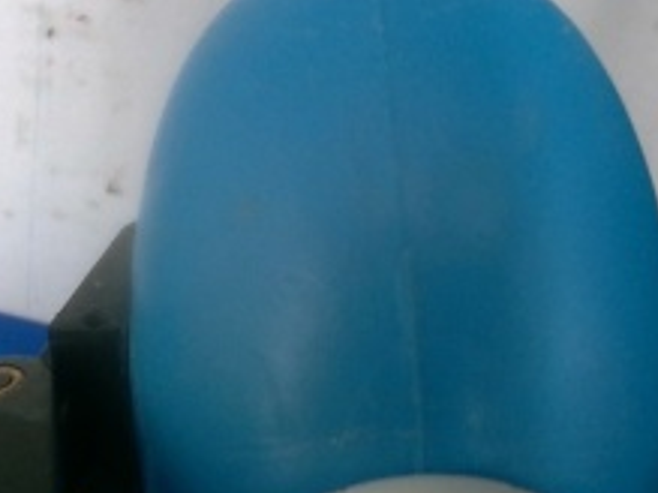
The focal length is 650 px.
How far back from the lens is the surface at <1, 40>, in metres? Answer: 0.283 metres.
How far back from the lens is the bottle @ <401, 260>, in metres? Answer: 0.068 metres.
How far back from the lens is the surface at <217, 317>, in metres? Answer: 0.069 metres.
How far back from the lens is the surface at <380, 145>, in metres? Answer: 0.070 metres.
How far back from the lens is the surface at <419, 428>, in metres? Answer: 0.065 metres.
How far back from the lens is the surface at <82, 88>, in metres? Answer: 0.289 metres.
